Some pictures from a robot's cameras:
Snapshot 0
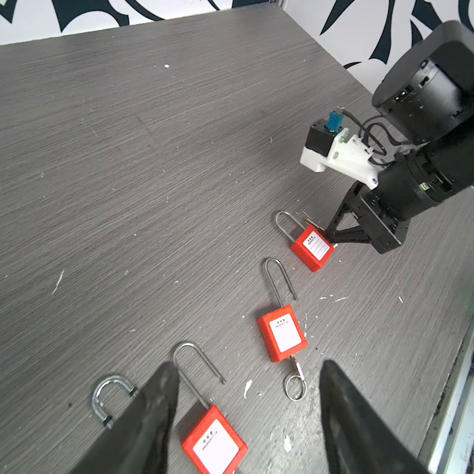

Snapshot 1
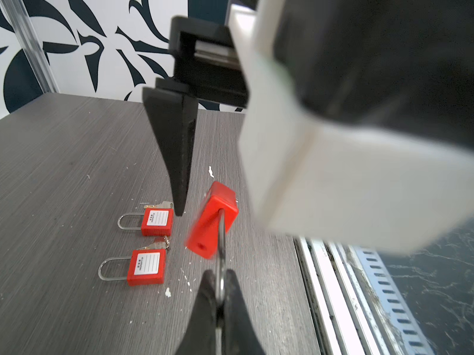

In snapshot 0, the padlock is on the right.
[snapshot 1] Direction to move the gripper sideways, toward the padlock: left.
